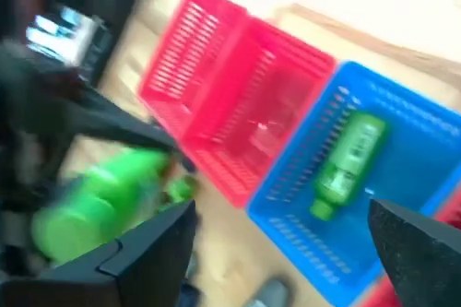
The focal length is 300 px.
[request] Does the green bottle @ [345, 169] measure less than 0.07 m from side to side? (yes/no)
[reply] yes
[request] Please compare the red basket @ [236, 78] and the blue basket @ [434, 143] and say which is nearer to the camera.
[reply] The blue basket is nearer the lens.
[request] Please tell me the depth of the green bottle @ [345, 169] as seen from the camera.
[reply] 0.249 m or so.
